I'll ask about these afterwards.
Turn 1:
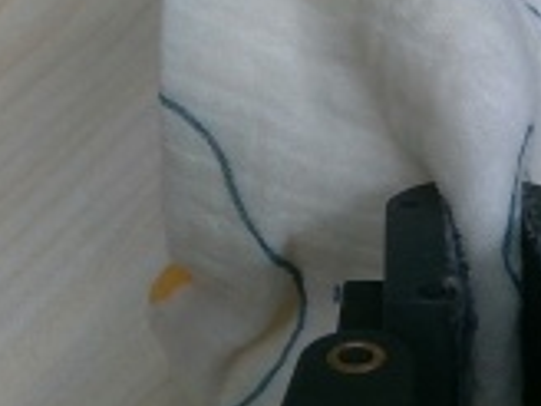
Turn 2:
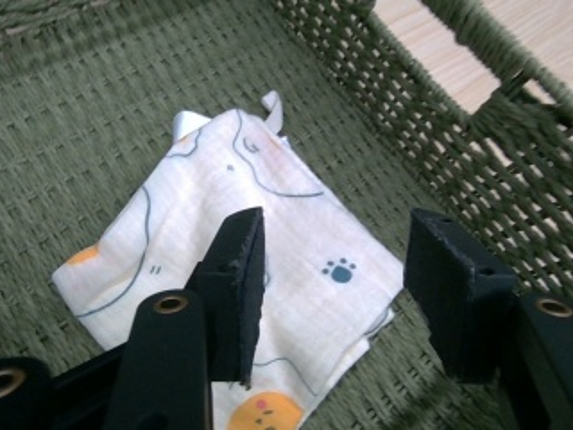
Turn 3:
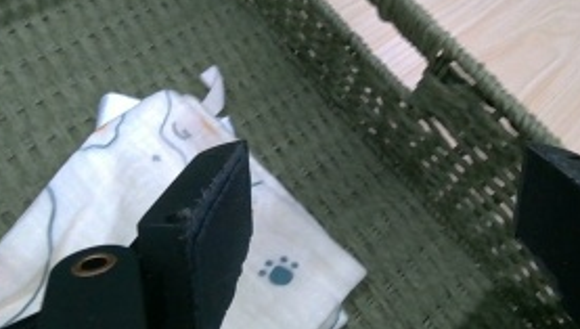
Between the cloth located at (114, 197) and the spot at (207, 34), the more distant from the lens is the spot at (207, 34).
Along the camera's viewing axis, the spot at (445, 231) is 25.2 cm out.
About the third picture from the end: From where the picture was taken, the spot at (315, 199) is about 9.5 cm away.
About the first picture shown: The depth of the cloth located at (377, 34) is 9.0 cm.
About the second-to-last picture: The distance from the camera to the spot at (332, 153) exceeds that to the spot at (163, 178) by 4.5 cm.
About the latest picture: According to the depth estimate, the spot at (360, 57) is 22.2 cm from the camera.
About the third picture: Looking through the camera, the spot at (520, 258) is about 20.6 cm away.
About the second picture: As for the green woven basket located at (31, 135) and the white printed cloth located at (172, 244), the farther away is the green woven basket.
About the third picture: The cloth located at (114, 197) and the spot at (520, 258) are 19.8 cm apart.
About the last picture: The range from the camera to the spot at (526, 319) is 23.3 cm.
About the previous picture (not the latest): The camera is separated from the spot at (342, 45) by 24.8 cm.
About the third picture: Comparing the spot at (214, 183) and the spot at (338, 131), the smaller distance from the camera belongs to the spot at (214, 183).
